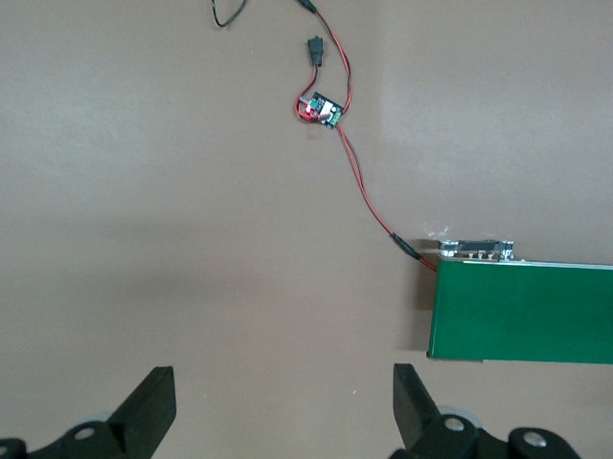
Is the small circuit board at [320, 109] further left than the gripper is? no
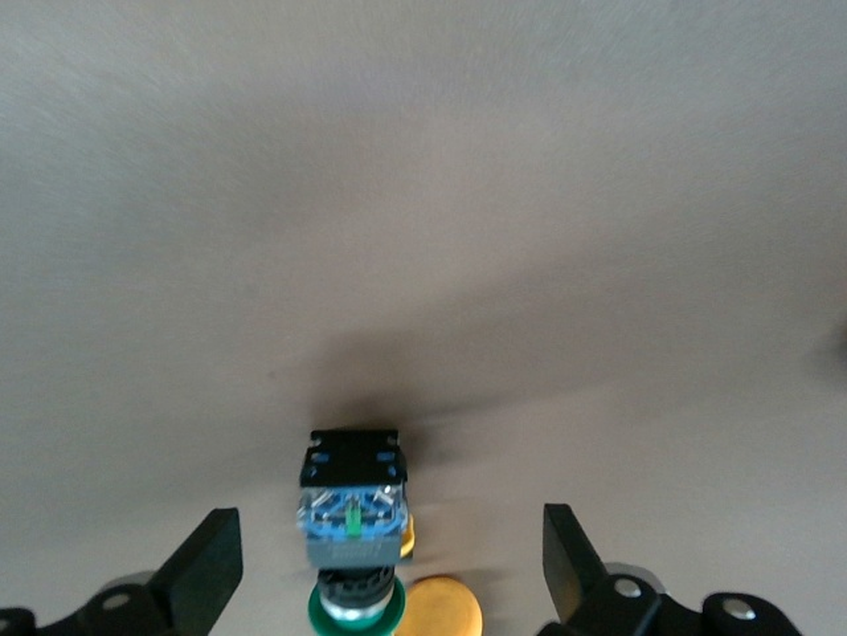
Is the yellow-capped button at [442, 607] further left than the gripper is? no
